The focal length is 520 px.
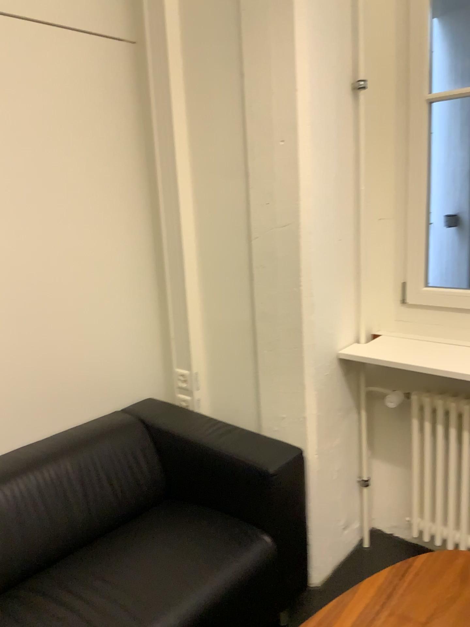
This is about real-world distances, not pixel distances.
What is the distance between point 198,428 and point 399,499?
0.98 m

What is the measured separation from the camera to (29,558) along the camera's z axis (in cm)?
162

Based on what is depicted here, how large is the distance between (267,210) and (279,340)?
1.57ft

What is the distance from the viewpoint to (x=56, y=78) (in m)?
1.89

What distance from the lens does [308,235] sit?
5.88ft

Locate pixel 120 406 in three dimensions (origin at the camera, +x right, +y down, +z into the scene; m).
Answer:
(-0.49, 0.43, 2.24)

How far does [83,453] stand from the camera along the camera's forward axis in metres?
1.88

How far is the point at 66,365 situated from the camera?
2035 mm

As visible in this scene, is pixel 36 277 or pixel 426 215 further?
pixel 426 215

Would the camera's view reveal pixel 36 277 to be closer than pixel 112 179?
Yes

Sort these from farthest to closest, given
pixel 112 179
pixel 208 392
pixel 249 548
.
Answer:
pixel 208 392 → pixel 112 179 → pixel 249 548

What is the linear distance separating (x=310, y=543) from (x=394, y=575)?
1.66 feet

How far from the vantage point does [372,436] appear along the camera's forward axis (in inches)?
86.1

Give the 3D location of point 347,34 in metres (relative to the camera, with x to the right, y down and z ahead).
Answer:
(0.40, -0.95, 1.82)

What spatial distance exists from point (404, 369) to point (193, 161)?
113 cm

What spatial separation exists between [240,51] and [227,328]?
1.04 metres

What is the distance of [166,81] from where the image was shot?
2004mm

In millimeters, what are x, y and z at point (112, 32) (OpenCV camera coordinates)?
(-481, -1087, 2070)

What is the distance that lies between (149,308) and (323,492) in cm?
105

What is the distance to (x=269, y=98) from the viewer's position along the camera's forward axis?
178 centimetres

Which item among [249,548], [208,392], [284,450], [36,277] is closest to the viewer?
[249,548]

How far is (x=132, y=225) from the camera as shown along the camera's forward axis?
221cm
